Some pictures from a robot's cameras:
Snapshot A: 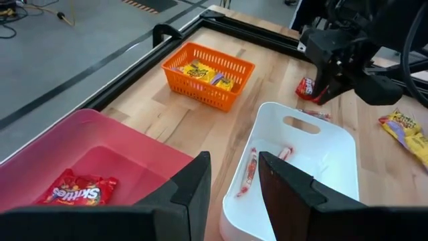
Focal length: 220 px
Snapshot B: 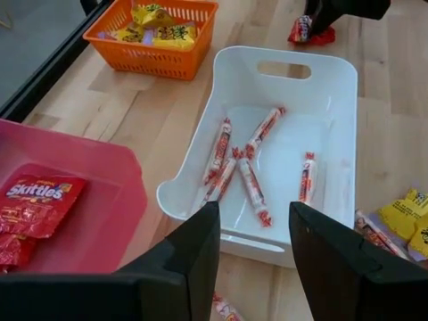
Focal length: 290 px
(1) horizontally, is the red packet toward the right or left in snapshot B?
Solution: Left
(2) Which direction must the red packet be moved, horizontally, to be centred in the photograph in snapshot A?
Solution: Right
